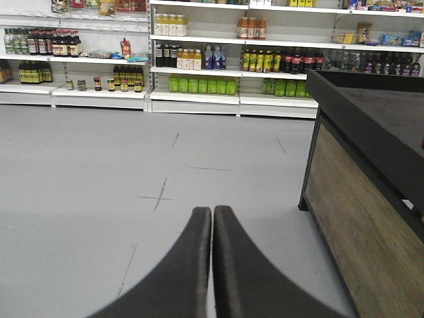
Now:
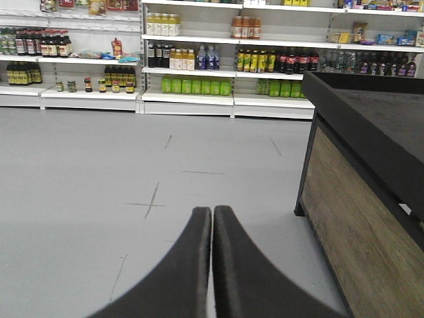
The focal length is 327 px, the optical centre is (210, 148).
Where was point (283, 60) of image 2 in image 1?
[289, 60]
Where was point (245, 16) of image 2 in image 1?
[251, 17]
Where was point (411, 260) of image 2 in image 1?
[406, 244]
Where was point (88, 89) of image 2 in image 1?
[97, 88]
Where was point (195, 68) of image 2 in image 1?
[202, 68]
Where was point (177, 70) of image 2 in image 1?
[184, 70]
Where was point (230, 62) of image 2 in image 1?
[236, 62]
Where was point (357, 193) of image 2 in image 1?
[357, 185]
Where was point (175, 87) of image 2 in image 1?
[182, 86]
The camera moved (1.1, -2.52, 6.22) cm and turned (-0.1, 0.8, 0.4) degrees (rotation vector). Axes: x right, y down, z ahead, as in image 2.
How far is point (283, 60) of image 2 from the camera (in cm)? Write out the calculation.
Match in image 1: (289, 60)
Lens distortion: small
Corrected for the turn = (289, 60) rotated by (0.1, -0.8, -0.4) degrees = (284, 59)
Shift in x = 284 − 283 = 1 px, too small to triangulate
Depth by eye ≈ 309.3 cm
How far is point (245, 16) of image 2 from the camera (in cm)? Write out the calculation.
Match in image 1: (251, 17)
Lens distortion: small
Corrected for the turn = (251, 17) rotated by (0.1, -0.8, -0.4) degrees = (245, 16)
Shift in x = 245 − 245 = 0 px, too small to triangulate
Depth by eye ≈ 304.2 cm
